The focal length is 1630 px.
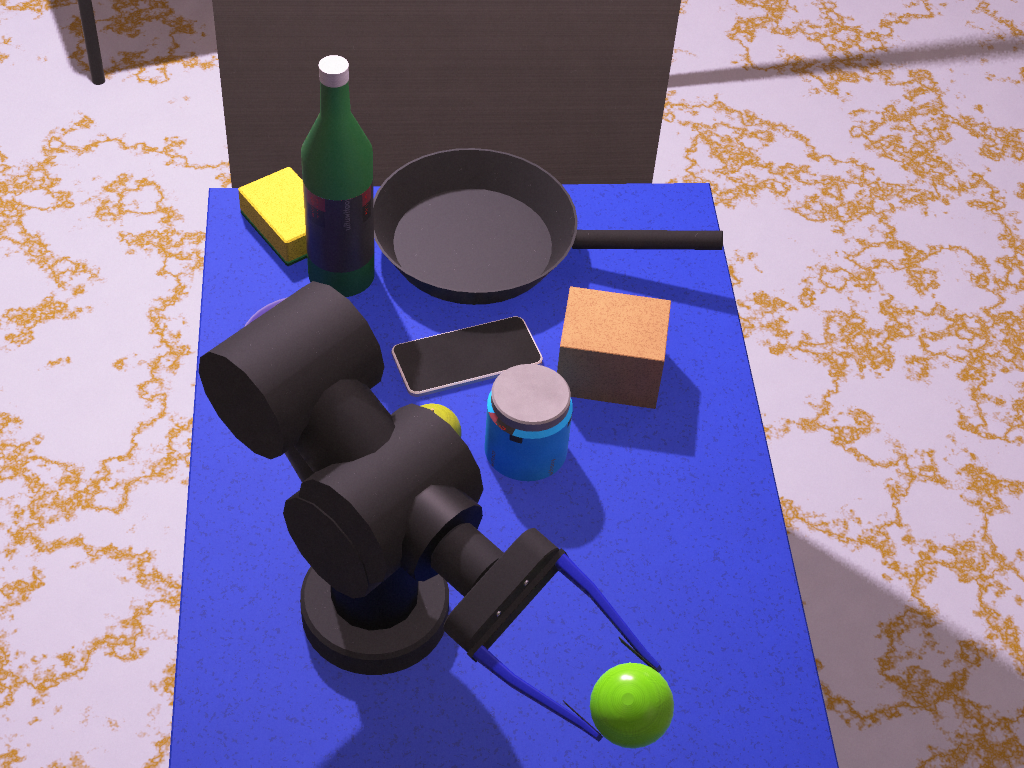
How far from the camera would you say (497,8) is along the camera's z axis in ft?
7.23

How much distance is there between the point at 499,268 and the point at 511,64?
0.50 metres

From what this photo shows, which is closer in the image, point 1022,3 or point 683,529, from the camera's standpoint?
point 683,529

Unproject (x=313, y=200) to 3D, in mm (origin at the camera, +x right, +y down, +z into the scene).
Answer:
(-213, -197, 1747)

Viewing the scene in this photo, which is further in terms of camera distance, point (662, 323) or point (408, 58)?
point (408, 58)

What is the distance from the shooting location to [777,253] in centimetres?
323.1

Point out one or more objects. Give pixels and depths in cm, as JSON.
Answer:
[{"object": "sponge", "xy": [277, 213], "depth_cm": 187.5}, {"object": "phone", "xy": [464, 356], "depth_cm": 179.0}]

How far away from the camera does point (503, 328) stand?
1.82 metres

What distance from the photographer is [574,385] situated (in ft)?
5.76

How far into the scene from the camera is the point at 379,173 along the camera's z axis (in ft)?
7.92

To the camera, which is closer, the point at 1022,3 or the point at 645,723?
the point at 645,723

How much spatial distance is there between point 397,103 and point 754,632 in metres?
1.05

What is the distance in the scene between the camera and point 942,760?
2.52m

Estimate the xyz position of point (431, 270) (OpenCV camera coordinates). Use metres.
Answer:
(-0.093, -0.131, 1.878)

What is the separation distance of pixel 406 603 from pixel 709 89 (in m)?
2.27

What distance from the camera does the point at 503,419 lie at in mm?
1632

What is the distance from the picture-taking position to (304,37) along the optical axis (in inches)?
87.27

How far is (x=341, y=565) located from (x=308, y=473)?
0.09 meters
